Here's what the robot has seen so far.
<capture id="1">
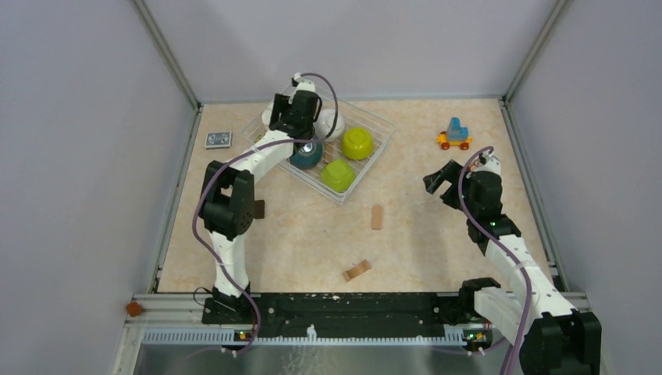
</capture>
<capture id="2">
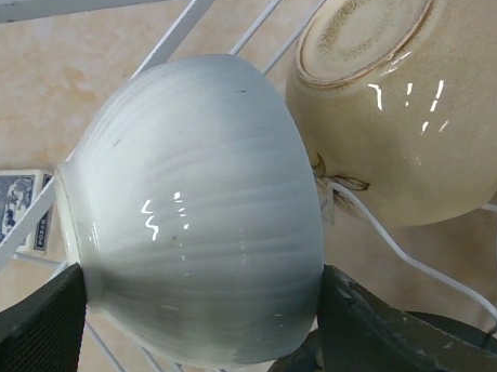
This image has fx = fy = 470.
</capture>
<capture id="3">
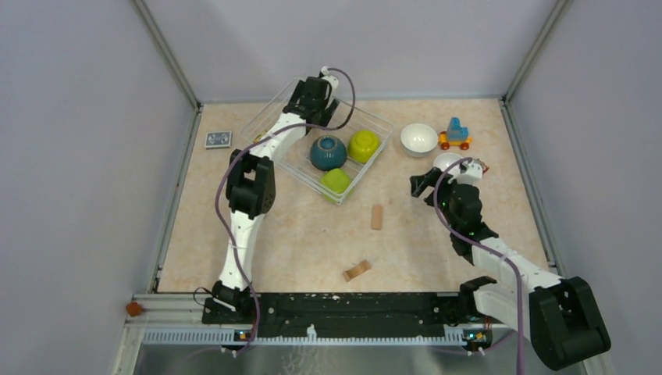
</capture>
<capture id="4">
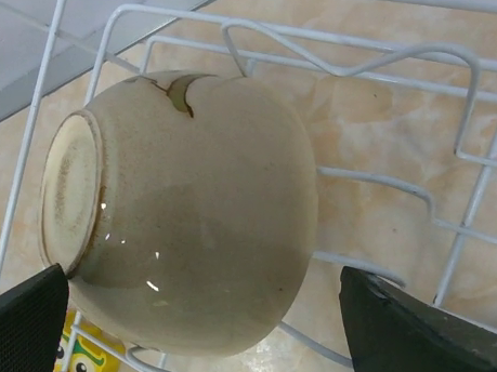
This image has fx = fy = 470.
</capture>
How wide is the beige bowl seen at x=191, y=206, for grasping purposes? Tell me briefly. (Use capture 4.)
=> Just about 99 millimeters.
